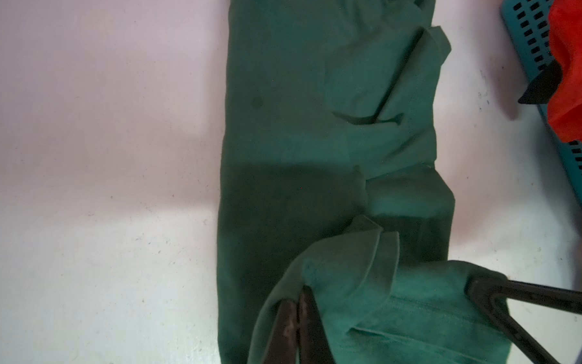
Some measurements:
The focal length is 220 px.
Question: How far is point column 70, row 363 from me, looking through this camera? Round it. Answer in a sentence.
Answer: In this image, the depth of point column 70, row 363 is roughly 14 cm.

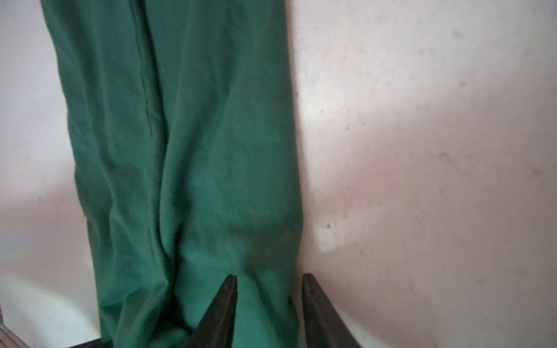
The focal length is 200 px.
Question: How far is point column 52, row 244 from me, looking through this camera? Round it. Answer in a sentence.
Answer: In this image, the depth of point column 52, row 244 is roughly 26 cm.

